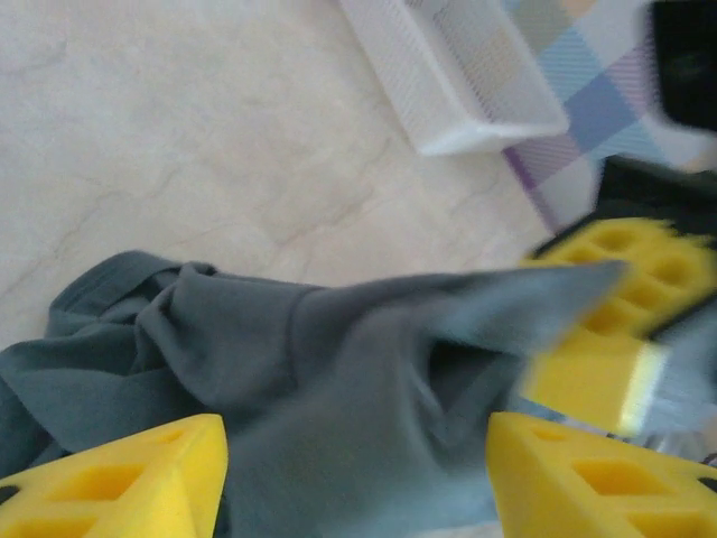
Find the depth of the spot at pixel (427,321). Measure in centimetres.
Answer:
10.8
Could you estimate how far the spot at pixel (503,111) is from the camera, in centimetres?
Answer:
68.5
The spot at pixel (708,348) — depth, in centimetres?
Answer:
11.2
